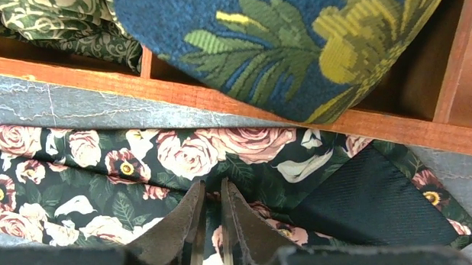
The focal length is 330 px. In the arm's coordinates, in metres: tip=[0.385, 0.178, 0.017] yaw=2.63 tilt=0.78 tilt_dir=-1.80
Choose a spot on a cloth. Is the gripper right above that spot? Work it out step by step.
Cloth: at (46, 7)
Going straight down, the gripper lands at: (214, 187)
Gap right in the picture ≈ -0.025 m
Gap up in the picture ≈ 0.063 m
Picture right, in the arm's axes = (cos(yaw), sin(yaw)) = (cos(2.63), sin(2.63)) = (-0.872, 0.490)
Picture up, in the arm's axes = (-sin(yaw), cos(yaw)) = (-0.490, -0.872)
Move = gap right × picture right + gap up × picture up = -0.025 × (-0.872, 0.490) + 0.063 × (-0.490, -0.872) = (-0.009, -0.067) m
New position = tip + move = (0.385, 0.178) + (-0.009, -0.067) = (0.376, 0.111) m
Distance to move = √((-0.009)² + (-0.067)²) = 0.068 m
Lined up (within 0.02 m)? 0.068 ≥ 0.02, so no
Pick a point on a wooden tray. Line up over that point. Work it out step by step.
Wooden tray: at (438, 117)
Going straight down, the gripper lands at: (214, 187)
Gap right in the picture ≈ 0.073 m
Gap up in the picture ≈ 0.034 m
Picture right, in the arm's axes = (cos(yaw), sin(yaw)) = (cos(2.63), sin(2.63)) = (-0.872, 0.490)
Picture up, in the arm's axes = (-sin(yaw), cos(yaw)) = (-0.490, -0.872)
Move = gap right × picture right + gap up × picture up = 0.073 × (-0.872, 0.490) + 0.034 × (-0.490, -0.872) = (-0.080, 0.006) m
New position = tip + move = (0.385, 0.178) + (-0.080, 0.006) = (0.305, 0.184) m
Distance to move = √((-0.080)² + 0.006²) = 0.080 m
Already lined up (within 0.02 m)? 0.080 ≥ 0.02, so no
